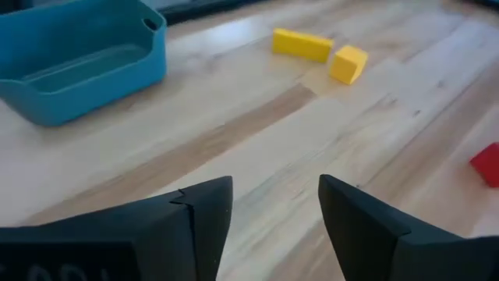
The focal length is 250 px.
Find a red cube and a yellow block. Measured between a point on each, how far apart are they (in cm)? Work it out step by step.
Red cube: at (484, 161), depth ≈ 22.4 cm
Yellow block: at (304, 45), depth ≈ 31.8 cm
Gap across the image ≈ 19.9 cm
Depth gap = 31.8 − 22.4 = 9.4 cm
Distance = √(gap across the image² + depth gap²) = √(19.9² + 9.4²) = 22.0 cm
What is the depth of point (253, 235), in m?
0.183
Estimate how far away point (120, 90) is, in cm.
24.6
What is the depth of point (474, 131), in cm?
26.8
